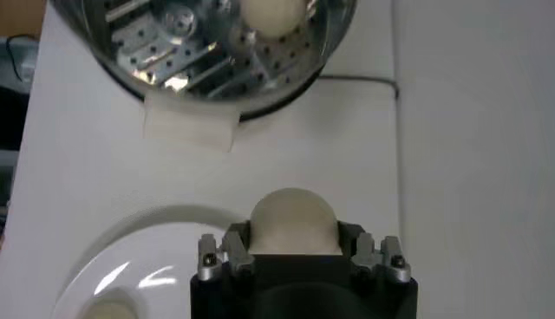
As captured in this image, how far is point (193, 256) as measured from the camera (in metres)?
0.43

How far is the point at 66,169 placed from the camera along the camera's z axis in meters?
0.42

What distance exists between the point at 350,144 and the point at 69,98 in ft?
1.53

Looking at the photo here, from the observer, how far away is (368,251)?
164 millimetres

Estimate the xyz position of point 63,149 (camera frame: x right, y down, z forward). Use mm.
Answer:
(-328, -17, 425)

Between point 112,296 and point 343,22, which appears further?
point 112,296

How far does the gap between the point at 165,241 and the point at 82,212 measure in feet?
0.42

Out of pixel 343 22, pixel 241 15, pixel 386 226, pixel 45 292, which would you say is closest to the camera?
pixel 343 22

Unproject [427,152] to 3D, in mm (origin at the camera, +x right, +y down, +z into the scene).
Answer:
(234, -12, 452)

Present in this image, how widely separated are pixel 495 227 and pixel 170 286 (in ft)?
1.50

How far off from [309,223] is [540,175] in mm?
319

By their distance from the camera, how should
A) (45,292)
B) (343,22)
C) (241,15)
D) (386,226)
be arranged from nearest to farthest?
(343,22) → (241,15) → (45,292) → (386,226)

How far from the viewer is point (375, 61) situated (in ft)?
1.81

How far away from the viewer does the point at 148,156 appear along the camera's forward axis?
0.44 m

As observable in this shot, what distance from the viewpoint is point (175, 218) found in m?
0.44

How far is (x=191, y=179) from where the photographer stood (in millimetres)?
450

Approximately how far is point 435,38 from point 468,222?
0.947ft

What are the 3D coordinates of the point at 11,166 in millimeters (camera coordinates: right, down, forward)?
(-784, 18, 821)

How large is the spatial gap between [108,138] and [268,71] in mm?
280

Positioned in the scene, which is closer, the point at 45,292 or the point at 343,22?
the point at 343,22

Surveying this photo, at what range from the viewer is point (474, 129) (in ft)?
1.28

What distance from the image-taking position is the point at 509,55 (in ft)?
1.21

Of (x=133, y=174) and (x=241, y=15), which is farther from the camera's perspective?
(x=133, y=174)
